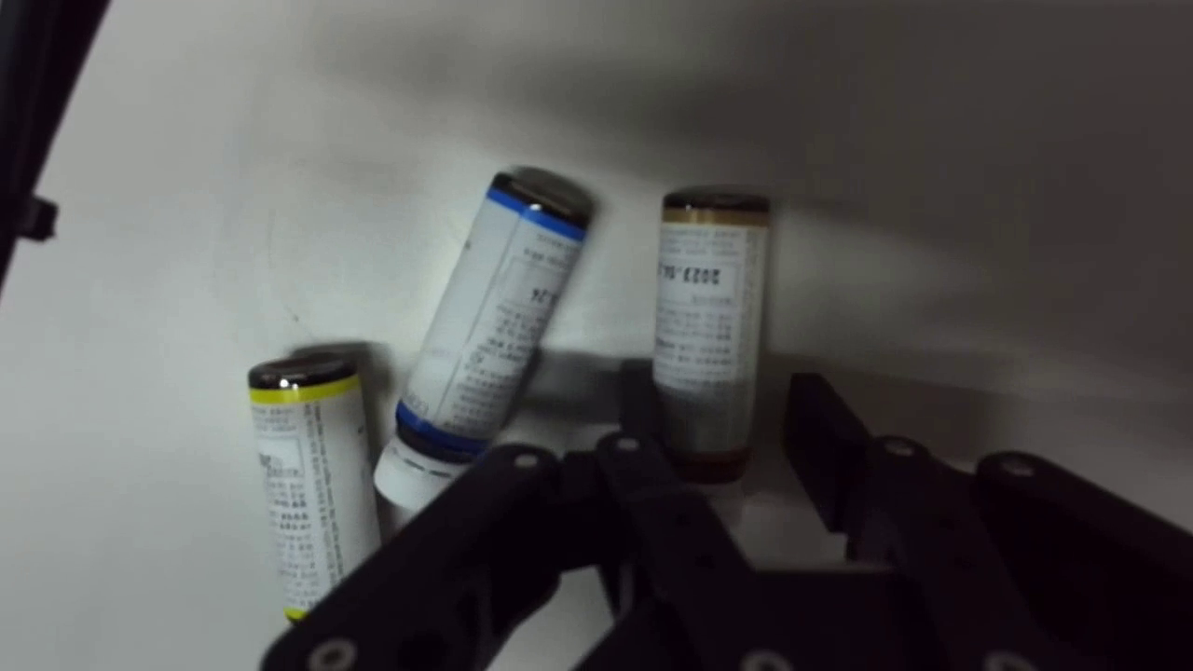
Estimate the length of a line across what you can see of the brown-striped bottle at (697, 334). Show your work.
Real size ≈ 2.4 cm
Endpoints: (654, 331), (760, 339)
Apparent size = √((760 - 654)² + (339 - 331)²) = 106 px
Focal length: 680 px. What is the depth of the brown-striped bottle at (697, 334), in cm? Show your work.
Distance from the camera = focal length × real size / apparent size = 680 × 2.4 / 106 = 15.4 cm
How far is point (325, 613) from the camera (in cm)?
8.4
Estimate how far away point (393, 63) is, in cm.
15.8
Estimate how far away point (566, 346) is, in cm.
16.9
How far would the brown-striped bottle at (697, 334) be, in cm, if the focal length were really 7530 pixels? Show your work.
Distance from the camera = focal length × real size / apparent size = 7530 × 2.4 / 106 = 170.5 cm
